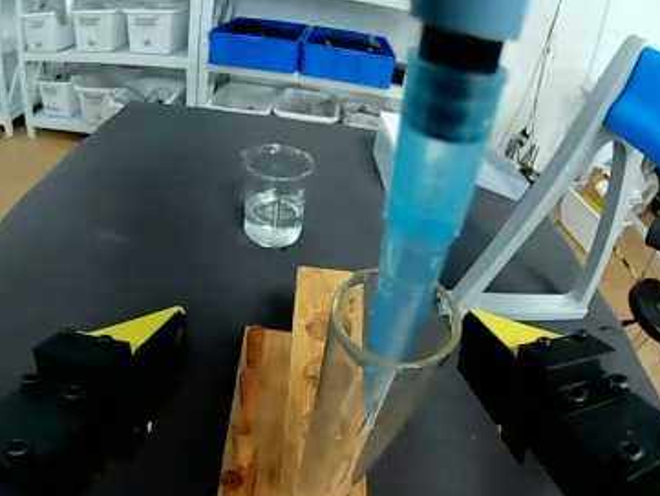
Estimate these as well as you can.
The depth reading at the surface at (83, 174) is 407 mm.
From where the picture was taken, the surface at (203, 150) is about 499 mm away.
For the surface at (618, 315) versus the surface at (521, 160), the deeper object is the surface at (521, 160).
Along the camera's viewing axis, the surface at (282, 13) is 1888 mm out.
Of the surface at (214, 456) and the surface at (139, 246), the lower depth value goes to the surface at (214, 456).
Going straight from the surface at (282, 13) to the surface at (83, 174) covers 1930 mm.
